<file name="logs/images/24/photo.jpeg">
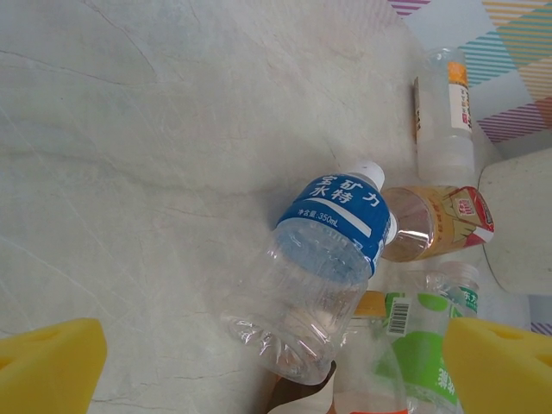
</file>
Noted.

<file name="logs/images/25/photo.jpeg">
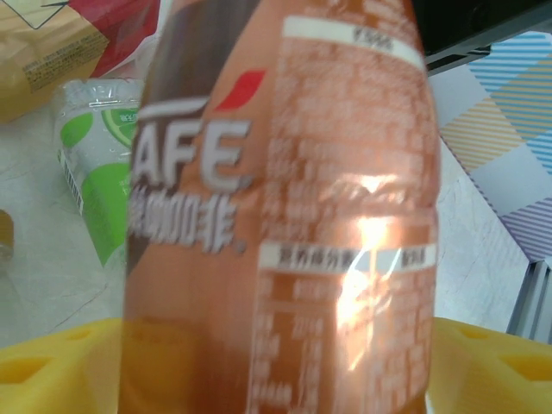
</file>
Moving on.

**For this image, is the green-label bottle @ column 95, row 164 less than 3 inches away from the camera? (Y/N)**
N.

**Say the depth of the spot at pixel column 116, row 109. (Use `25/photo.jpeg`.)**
7.0 inches.

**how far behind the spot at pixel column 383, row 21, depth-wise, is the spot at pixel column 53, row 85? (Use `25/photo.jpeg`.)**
5.1 inches.

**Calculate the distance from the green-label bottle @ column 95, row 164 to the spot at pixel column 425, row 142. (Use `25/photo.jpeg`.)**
6.0 inches.

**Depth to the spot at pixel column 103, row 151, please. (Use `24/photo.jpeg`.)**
6.7 inches.

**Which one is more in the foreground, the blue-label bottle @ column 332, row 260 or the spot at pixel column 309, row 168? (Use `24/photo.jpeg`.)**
The blue-label bottle @ column 332, row 260.

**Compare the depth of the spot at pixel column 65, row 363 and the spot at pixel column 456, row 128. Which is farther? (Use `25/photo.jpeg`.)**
The spot at pixel column 456, row 128.

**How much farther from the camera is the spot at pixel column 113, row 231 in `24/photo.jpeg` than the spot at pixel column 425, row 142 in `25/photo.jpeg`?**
3.9 inches.

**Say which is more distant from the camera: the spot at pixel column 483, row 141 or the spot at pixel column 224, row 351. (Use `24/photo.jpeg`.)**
The spot at pixel column 483, row 141.

